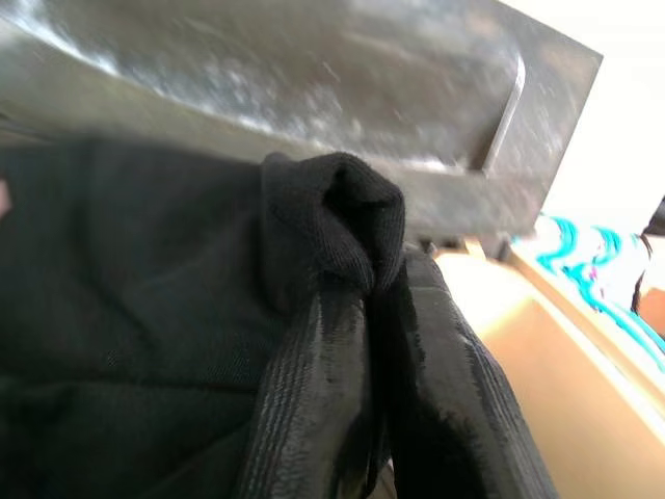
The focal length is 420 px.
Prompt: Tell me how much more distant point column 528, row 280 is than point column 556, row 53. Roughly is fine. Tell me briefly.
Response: 66 mm more distance.

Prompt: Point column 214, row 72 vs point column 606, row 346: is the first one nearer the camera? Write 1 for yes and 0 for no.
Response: 1

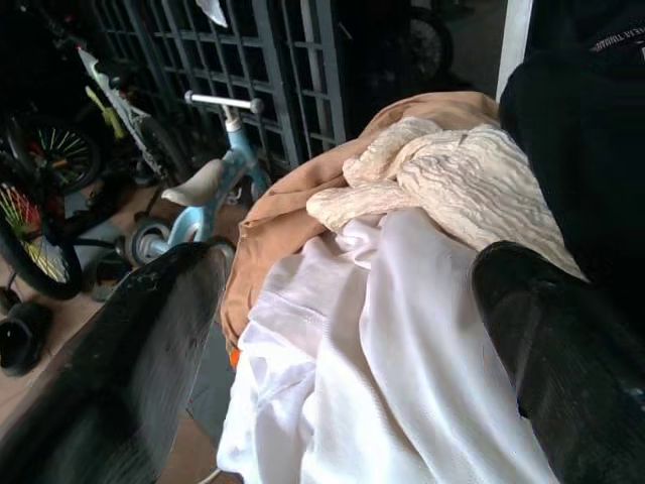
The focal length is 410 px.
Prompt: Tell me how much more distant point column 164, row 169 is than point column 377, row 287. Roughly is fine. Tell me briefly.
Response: 1107 mm more distance.

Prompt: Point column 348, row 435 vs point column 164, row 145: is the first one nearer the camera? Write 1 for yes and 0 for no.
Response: 1

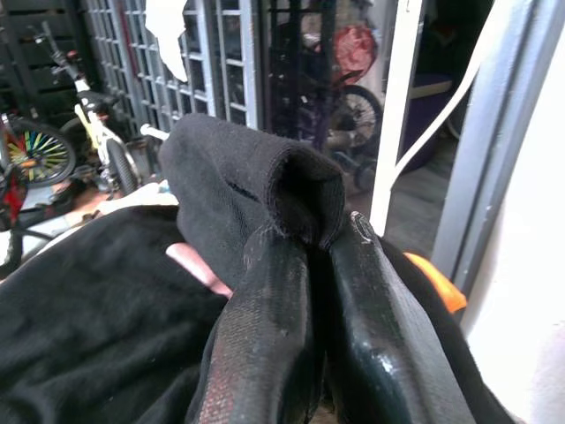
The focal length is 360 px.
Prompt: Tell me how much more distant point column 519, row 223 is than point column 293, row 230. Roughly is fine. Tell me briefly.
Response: 474 mm more distance.

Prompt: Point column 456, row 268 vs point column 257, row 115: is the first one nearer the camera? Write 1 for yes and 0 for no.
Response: 1

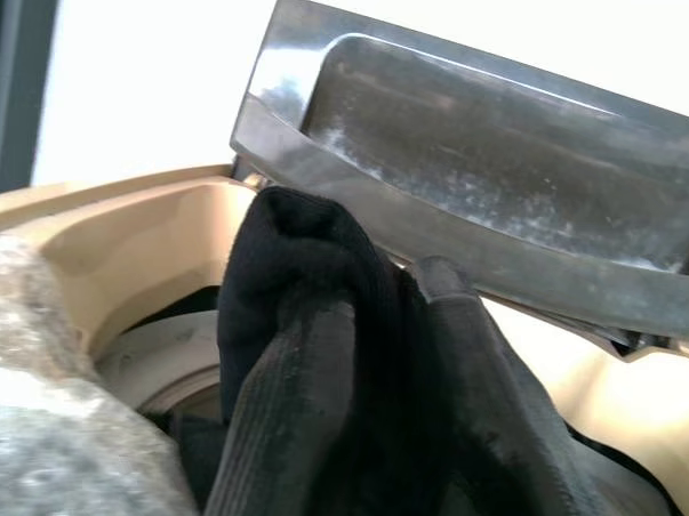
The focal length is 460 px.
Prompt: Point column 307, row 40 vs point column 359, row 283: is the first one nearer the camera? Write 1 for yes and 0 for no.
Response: 0

